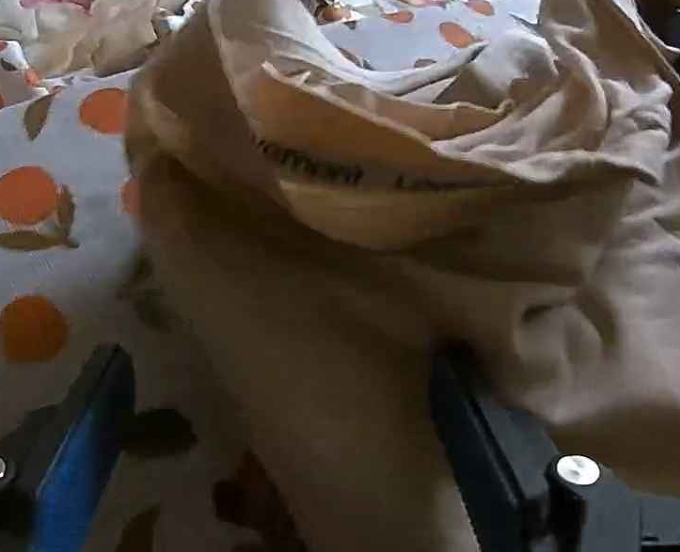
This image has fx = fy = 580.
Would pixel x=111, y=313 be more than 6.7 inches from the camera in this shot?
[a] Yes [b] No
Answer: b
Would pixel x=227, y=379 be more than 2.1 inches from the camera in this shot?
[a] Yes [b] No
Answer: a
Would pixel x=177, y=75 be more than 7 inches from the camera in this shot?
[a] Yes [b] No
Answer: b
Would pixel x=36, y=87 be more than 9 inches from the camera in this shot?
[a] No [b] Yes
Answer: b
